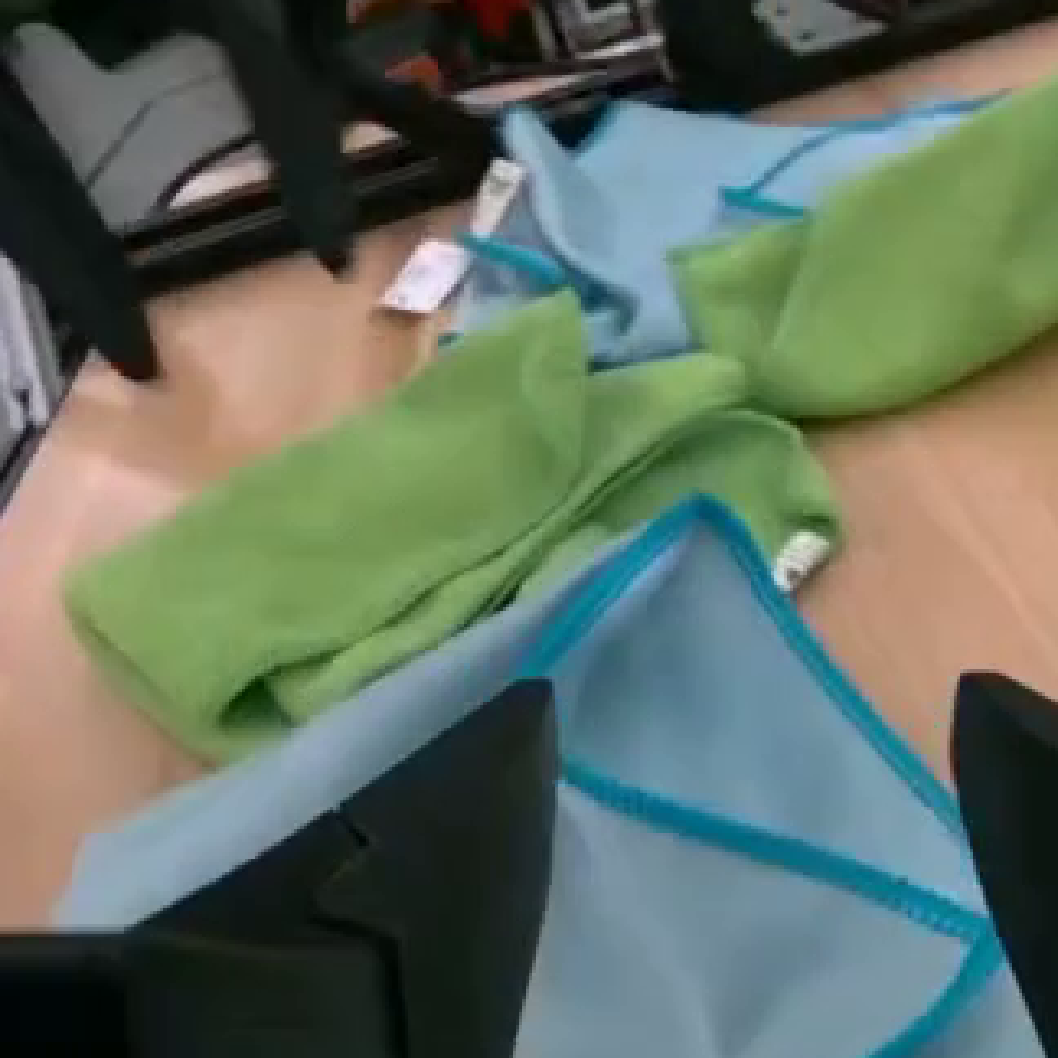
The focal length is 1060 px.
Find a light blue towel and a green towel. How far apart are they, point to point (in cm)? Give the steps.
Light blue towel: at (765, 977), depth: about 20.8 cm
Green towel: at (373, 533), depth: about 32.1 cm
Gap in the image plane: about 13.9 cm
Depth gap = 32.1 - 20.8 = 11.3 cm
Straight-line distance = sqrt(gap in the image plane^2 + depth gap^2) = sqrt(13.9^2 + 11.3^2) = 17.9 cm
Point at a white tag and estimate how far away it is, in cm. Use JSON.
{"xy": [439, 259], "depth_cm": 48.7}
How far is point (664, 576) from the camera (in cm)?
27.7
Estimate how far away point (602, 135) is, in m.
0.523
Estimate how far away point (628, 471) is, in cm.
30.7
